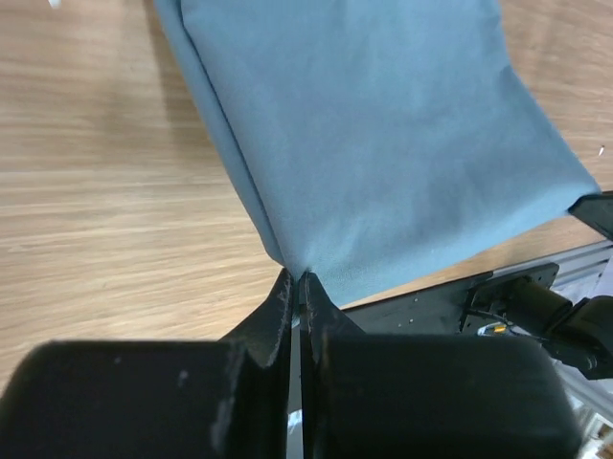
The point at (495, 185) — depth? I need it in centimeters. Around 22 cm.
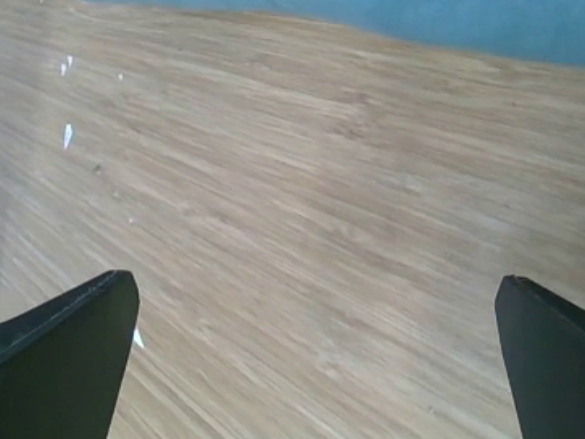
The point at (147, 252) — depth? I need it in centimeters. Around 32 cm.
